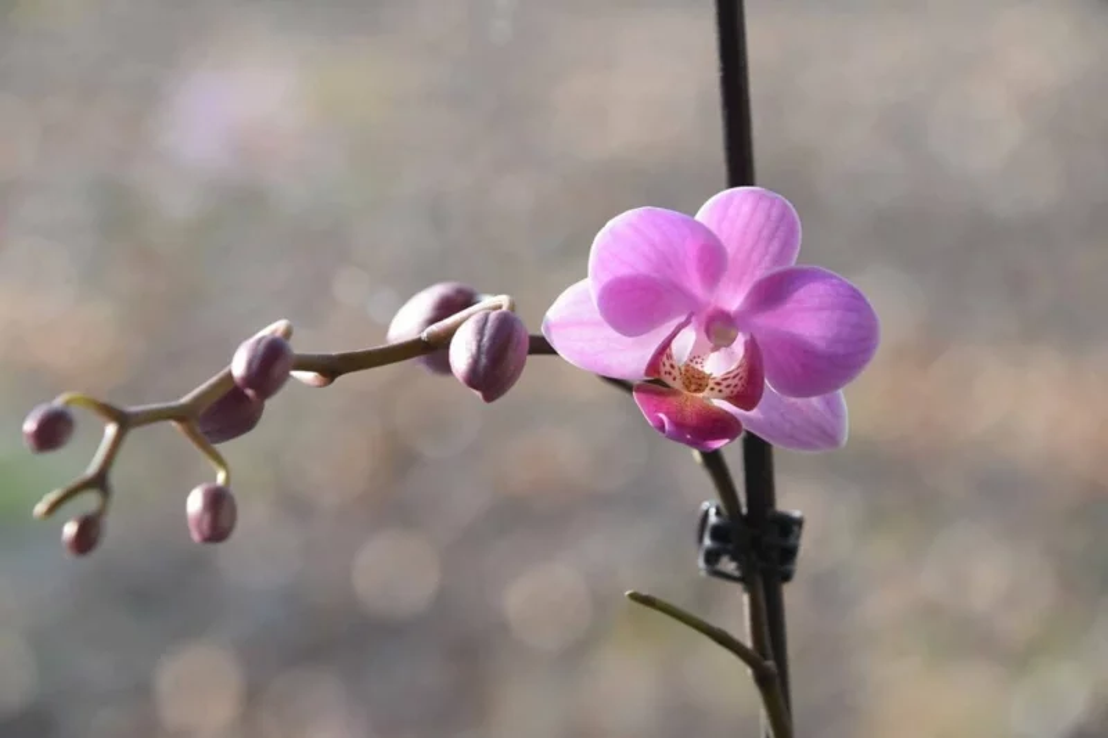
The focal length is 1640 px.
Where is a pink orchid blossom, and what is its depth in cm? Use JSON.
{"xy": [718, 323], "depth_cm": 32.5}
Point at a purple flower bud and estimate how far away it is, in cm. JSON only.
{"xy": [431, 315], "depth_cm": 34.1}
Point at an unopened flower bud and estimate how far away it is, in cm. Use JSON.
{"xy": [489, 353], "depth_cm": 29.9}
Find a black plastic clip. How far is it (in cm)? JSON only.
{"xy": [748, 544], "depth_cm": 34.3}
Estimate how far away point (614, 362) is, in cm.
32.5
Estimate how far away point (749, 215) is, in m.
0.310
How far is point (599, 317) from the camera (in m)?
0.318
